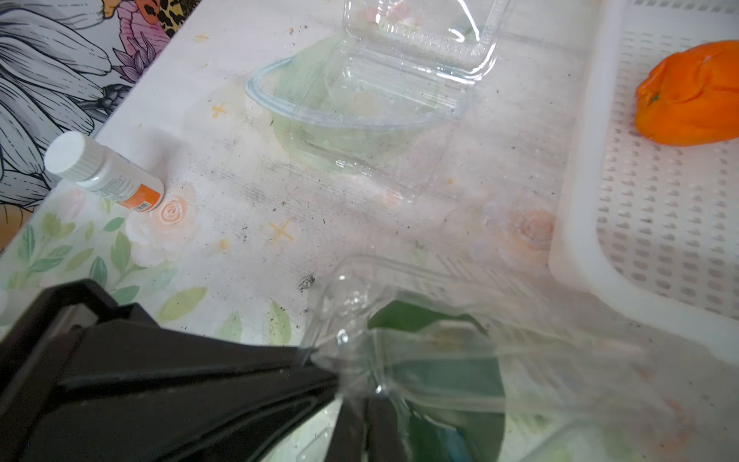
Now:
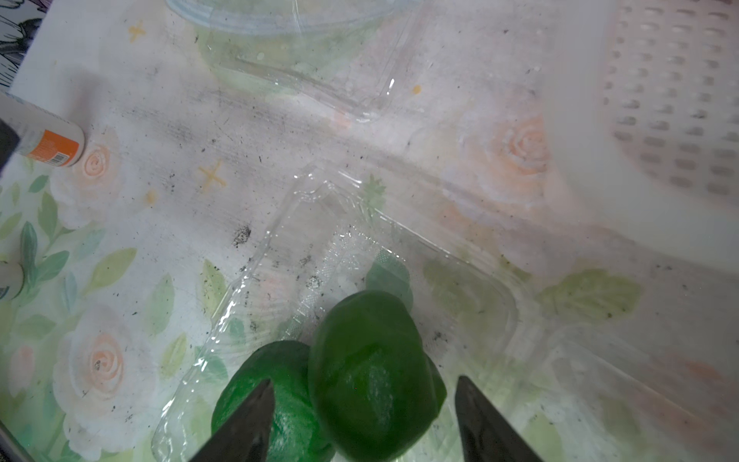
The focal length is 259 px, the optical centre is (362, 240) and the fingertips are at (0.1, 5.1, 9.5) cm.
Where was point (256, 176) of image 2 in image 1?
[320, 234]
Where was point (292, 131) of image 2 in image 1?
[352, 202]
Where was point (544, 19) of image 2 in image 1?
[540, 143]
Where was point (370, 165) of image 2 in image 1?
[415, 234]
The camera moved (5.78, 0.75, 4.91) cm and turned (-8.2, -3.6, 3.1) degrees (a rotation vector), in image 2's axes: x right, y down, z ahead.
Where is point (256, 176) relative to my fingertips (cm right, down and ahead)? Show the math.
Same point in image 1: (320, 234)
Lens distortion: small
Corrected for the turn = (320, 234) rotated by (8.2, 3.6, -3.1) degrees = (335, 199)
Disparity in x = 335 − 256 = 79 px
Pixels from centre = 335 − 362 = -27 px
Depth = (focal length × move right − pixels from centre × move ahead) ÷ disparity = (259 × 5.78 − (-27) × 4.91) ÷ 79 = (1497.02 − (-132.57)) ÷ 79 = 1629.59 ÷ 79 = 20.6 cm
Right of the camera ≈ -8.4 cm
Down from the camera ≈ -4.8 cm
Offset = (right, down, depth) − fingertips = (-8.4, -4.8, 20.6) − (0.1, 5.1, 9.5) = (-8.5, -9.9, 11.1) cm
If I closed now, would that point be between the fingertips? no
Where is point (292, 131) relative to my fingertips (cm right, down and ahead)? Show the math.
Same point in image 1: (352, 202)
Lens distortion: small
Corrected for the turn = (352, 202) rotated by (8.2, 3.6, -3.1) degrees = (365, 163)
Disparity in x = 365 − 292 = 73 px
Pixels from centre = 365 − 362 = 3 px
Depth = (focal length × move right − pixels from centre × move ahead) ÷ disparity = (259 × 5.78 − 3 × 4.91) ÷ 73 = (1497.02 − 14.73) ÷ 73 = 1482.29 ÷ 73 = 20.3 cm
Right of the camera ≈ -5.5 cm
Down from the camera ≈ -8.0 cm
Offset = (right, down, depth) − fingertips = (-5.5, -8.0, 20.3) − (0.1, 5.1, 9.5) = (-5.6, -13.1, 10.8) cm
If I closed now, would that point be between the fingertips? no
